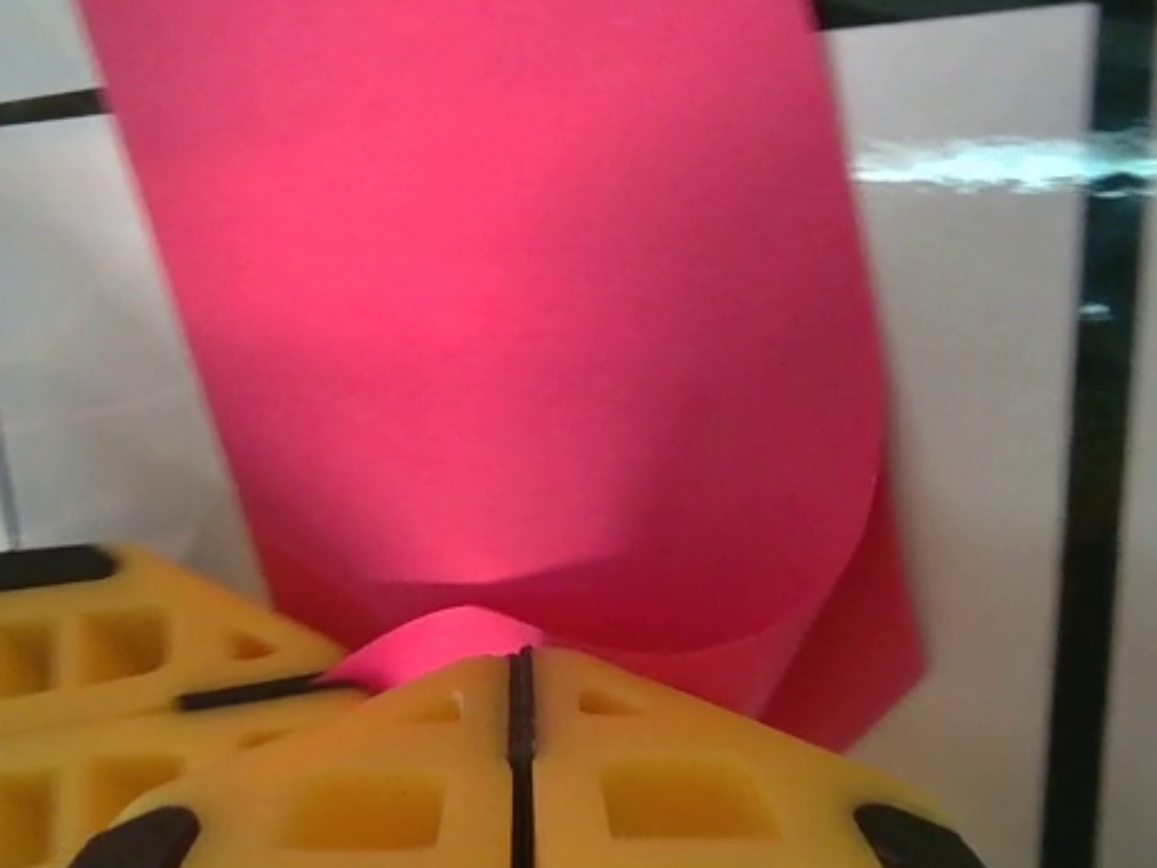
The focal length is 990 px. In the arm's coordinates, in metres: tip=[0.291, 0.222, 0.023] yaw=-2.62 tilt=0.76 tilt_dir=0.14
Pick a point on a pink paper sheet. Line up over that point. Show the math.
Pink paper sheet: at (444, 8)
Going straight down, the gripper lands at: (606, 652)
Gap right in the image ≈ -0.018 m
Gap up in the image ≈ 0.066 m
Image right, in the arm's axes = (cos(yaw), sin(yaw)) = (cos(-2.62), sin(-2.62)) = (-0.867, -0.498)
Image up, in the arm's axes = (-sin(yaw), cos(yaw)) = (0.498, -0.867)
Move = gap right * image right + gap up * image up = -0.018 * (-0.867, -0.498) + 0.066 * (0.498, -0.867) = (0.048, -0.048) m
Goal = tip + move = (0.291, 0.222) + (0.048, -0.048) = (0.339, 0.174) m
Length of the move = sqrt(0.048^2 + (-0.048)^2) = 0.068 m
Lined up already (within 0.02 m)? 0.068 >= 0.02, so no
